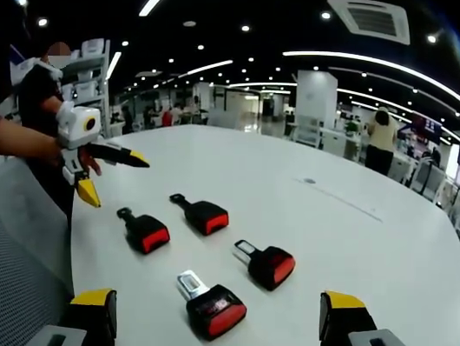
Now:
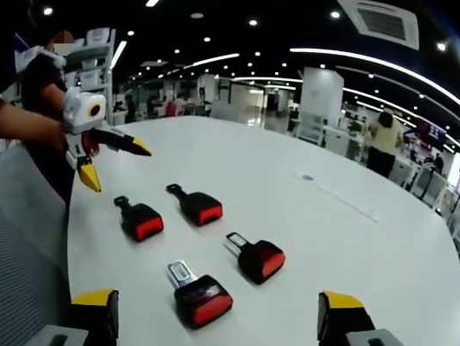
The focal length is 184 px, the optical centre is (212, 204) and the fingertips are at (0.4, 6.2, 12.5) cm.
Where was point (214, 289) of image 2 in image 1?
[227, 299]
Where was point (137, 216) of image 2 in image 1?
[142, 228]
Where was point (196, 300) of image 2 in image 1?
[209, 311]
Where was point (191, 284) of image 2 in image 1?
[203, 295]
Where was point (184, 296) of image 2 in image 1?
[197, 307]
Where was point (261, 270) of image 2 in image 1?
[273, 277]
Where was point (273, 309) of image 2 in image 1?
[287, 314]
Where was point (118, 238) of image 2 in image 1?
[124, 251]
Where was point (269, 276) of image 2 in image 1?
[280, 281]
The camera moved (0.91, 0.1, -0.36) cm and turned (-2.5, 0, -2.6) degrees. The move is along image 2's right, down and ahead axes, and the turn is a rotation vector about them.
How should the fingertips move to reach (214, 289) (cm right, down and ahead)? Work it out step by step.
Same point in image 1: (227, 299)
Lens distortion: too large to triangulate
Depth ≈ 17.6 cm
Right of the camera ≈ 0.2 cm
Down from the camera ≈ 8.8 cm
Offset = (right, down, depth) − fingertips = (0.2, 8.8, 17.6) − (0.4, 6.2, 12.5) = (-0.2, 2.6, 5.1) cm
Between the fingers? no
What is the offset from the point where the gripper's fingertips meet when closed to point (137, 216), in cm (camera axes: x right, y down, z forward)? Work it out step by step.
Same point in image 1: (142, 228)
Lens distortion: small
Corrected for the turn = (142, 228) rotated by (2.5, 0, 2.6) degrees = (141, 217)
Disparity in x = 141 − 137 = 4 px, too small to triangulate
Depth ≈ 26.8 cm
Right of the camera ≈ -11.6 cm
Down from the camera ≈ 2.0 cm
Offset = (right, down, depth) − fingertips = (-11.6, 2.0, 26.8) − (0.4, 6.2, 12.5) = (-12.0, -4.2, 14.3) cm
Between the fingers? no
